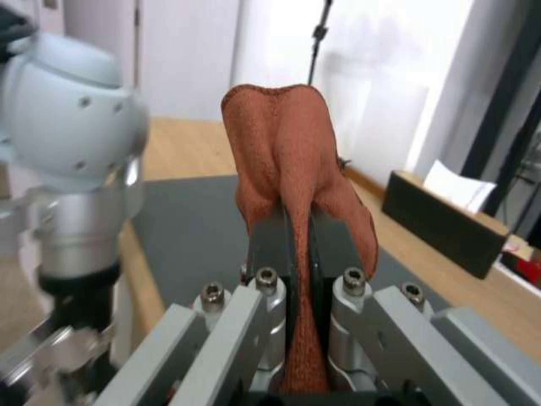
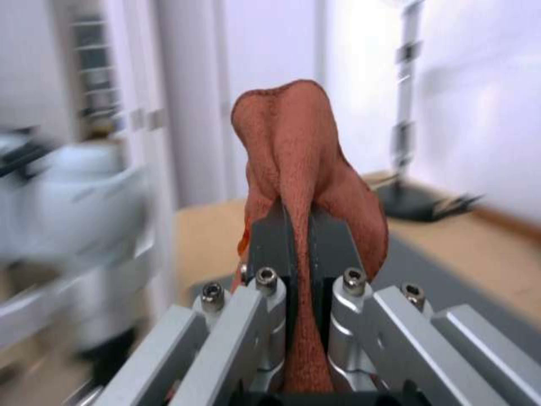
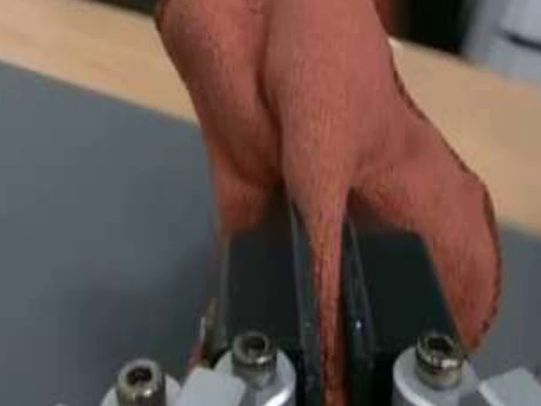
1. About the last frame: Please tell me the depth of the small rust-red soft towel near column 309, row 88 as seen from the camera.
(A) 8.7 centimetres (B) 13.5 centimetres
(B) 13.5 centimetres
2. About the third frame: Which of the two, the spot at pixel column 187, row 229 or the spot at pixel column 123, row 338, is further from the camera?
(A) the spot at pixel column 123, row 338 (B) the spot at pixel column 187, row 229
(B) the spot at pixel column 187, row 229
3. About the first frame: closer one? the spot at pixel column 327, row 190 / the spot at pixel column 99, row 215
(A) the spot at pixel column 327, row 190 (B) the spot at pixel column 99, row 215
(A) the spot at pixel column 327, row 190
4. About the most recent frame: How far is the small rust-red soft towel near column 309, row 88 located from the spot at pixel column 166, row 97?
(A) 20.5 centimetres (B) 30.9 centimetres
(B) 30.9 centimetres
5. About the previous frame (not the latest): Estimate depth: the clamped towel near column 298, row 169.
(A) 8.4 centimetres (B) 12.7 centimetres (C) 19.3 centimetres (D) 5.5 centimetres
(B) 12.7 centimetres
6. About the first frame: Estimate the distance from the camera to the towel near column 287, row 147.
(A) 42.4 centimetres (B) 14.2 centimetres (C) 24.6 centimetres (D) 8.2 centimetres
(B) 14.2 centimetres
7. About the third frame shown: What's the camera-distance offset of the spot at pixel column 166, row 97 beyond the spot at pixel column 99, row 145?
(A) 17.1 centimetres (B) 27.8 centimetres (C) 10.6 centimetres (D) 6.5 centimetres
(D) 6.5 centimetres
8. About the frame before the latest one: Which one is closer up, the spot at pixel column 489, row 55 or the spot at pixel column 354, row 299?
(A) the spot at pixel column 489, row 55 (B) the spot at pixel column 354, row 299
(B) the spot at pixel column 354, row 299
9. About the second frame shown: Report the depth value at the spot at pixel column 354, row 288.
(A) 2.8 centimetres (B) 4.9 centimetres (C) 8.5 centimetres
(C) 8.5 centimetres
